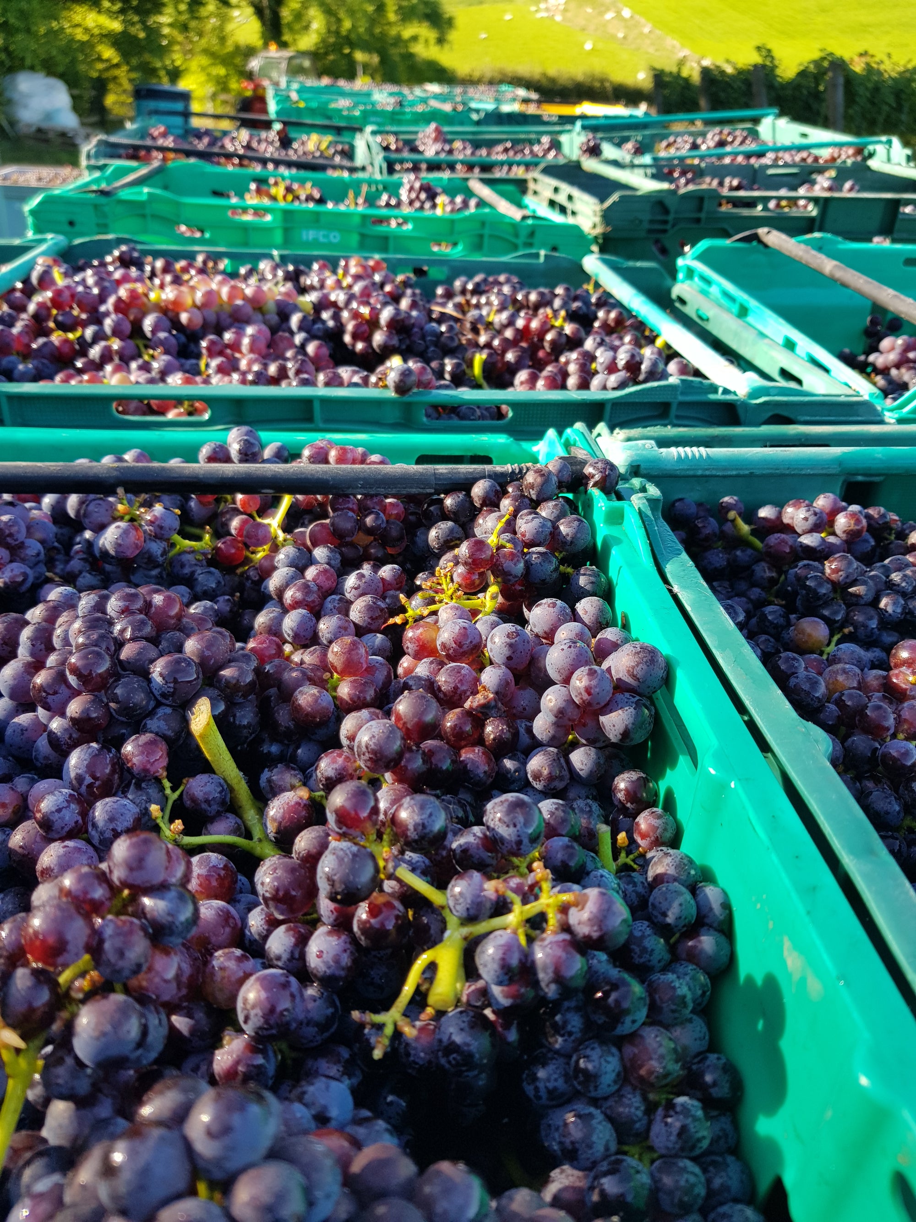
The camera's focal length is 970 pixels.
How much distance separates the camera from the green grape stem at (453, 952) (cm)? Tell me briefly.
Depth: 31.6 centimetres.

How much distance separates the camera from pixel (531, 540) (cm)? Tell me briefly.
Depth: 42.2 centimetres.

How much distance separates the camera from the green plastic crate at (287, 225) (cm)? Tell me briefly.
Depth: 90.4 centimetres.

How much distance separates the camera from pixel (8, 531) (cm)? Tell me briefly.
Depth: 43.5 centimetres.

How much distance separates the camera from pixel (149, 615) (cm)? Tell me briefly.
Depth: 39.7 centimetres.

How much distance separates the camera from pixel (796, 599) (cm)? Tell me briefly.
Depth: 45.6 centimetres.

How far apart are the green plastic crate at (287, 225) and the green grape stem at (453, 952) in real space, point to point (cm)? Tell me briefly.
~77.0 centimetres

